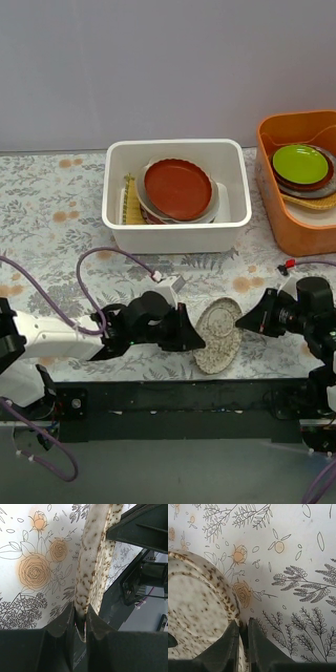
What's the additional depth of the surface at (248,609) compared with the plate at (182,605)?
Something like 2.7 cm.
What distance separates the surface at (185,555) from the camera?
Approximately 13.2 cm.
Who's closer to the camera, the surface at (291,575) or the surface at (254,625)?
Looks like the surface at (254,625).
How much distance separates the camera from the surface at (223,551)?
Somewhere near 22.0 cm.
